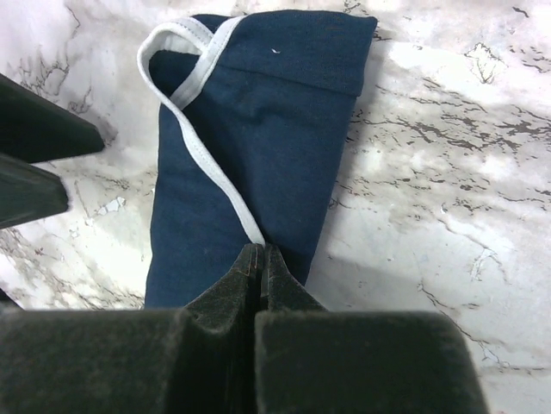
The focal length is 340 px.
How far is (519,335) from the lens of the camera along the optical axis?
11.4 cm

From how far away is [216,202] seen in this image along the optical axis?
15.3cm

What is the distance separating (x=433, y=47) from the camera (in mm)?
110

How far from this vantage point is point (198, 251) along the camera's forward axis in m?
0.159

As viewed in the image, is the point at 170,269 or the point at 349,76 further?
the point at 170,269

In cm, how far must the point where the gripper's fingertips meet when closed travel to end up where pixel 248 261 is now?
3.2

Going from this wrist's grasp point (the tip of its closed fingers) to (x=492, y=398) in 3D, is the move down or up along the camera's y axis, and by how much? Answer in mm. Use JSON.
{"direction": "down", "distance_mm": 50}

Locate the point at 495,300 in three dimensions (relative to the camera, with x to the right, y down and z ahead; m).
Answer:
(0.075, 0.032, 0.116)

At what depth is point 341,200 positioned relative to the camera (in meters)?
0.136

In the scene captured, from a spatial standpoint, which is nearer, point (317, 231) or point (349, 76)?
point (349, 76)

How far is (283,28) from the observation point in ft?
0.375

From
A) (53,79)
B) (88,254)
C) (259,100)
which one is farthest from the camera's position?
(88,254)

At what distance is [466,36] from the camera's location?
0.105 meters

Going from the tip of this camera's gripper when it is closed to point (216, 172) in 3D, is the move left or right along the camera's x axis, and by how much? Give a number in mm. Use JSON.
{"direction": "left", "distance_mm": 19}

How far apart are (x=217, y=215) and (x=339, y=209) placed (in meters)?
0.055

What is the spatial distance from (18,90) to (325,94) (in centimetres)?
14.8

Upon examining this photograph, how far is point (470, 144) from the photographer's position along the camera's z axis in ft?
0.362

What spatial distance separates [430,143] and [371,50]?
0.039 metres

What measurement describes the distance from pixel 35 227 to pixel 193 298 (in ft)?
0.594

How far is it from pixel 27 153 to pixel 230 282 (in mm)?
150

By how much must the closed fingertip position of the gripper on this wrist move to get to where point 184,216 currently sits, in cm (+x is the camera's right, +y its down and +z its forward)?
(-3.9, -1.6, 1.1)

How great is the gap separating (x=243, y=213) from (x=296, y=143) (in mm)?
37

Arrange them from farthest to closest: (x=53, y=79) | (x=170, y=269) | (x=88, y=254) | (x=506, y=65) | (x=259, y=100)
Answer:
(x=88, y=254) → (x=53, y=79) → (x=170, y=269) → (x=259, y=100) → (x=506, y=65)

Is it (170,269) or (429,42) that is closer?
(429,42)

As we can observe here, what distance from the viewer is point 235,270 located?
0.356ft

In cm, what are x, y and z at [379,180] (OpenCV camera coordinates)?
(3.8, -1.1, 12.7)

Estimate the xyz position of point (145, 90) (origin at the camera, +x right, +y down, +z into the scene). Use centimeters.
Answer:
(-7.0, -6.2, 17.7)
